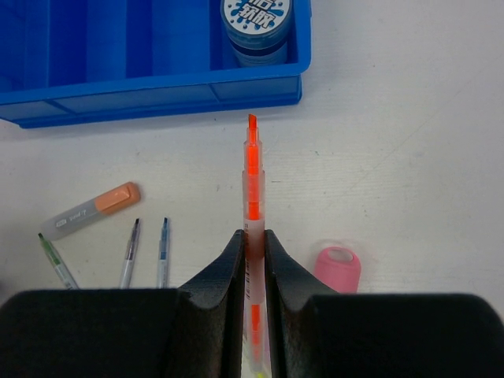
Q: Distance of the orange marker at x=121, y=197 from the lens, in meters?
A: roughly 0.330 m
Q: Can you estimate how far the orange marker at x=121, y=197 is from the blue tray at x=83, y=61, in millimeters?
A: roughly 170 mm
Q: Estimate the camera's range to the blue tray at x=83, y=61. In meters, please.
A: roughly 0.355 m
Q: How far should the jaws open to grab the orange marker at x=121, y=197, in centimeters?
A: roughly 2.3 cm
